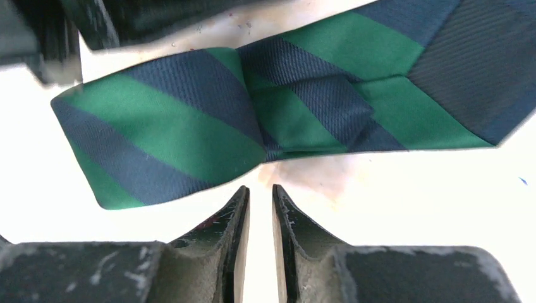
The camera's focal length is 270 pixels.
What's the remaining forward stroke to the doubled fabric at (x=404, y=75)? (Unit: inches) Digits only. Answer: 0.8
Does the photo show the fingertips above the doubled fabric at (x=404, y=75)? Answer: no
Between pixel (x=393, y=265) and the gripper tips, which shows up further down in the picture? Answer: pixel (x=393, y=265)
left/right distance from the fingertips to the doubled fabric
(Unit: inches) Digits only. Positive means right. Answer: 2.5
